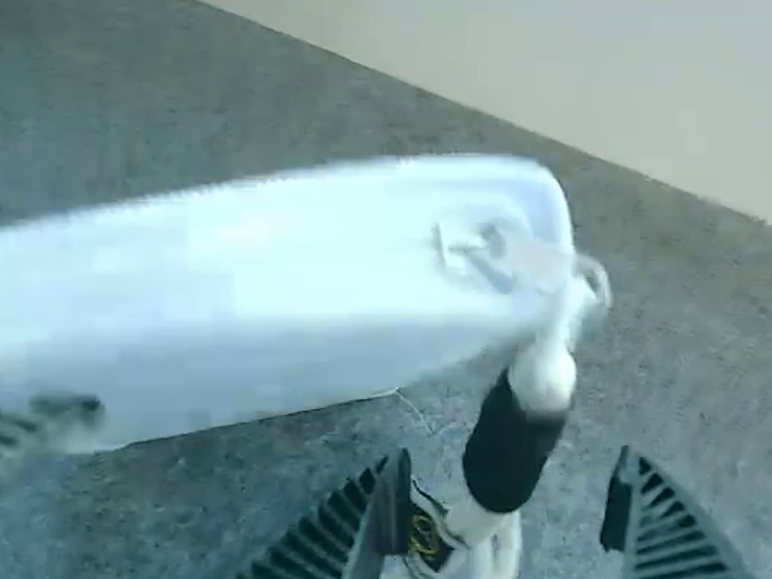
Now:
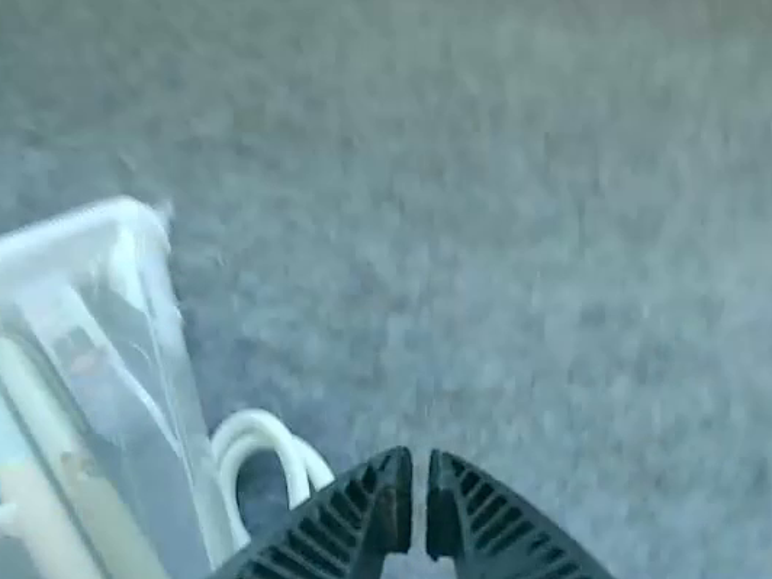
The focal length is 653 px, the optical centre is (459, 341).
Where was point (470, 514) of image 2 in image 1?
on the gripper
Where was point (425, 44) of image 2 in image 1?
[623, 304]
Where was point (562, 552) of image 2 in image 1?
on the gripper
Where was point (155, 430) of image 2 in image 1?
hidden
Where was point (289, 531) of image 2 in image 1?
on the gripper
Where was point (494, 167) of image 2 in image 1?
[652, 427]
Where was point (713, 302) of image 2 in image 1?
out of view
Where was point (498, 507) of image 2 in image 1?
on the gripper
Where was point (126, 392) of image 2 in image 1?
hidden
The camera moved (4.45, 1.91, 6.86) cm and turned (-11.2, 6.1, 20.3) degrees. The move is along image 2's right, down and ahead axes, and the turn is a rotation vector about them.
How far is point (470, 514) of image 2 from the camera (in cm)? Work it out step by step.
In image 1: it moves with the camera, so can't triangulate
Estimated depth ≈ 10.9 cm
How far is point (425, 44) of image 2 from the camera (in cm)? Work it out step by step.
In image 1: (623, 304)
Lens distortion: small
Corrected for the turn = (623, 304) rotated by (11.2, -6.1, -20.3) degrees = (511, 133)
Disparity in y = 133 − 44 = 89 px
Pixels from centre = 133 − 341 = -208 px
Depth = (focal length × move down − pixels from centre × move ahead) ÷ disparity = (653 × 1.91 − (-208) × 6.86) ÷ 89 = (1247.23 − (-1426.88)) ÷ 89 = 2674.11 ÷ 89 = 30.0 cm
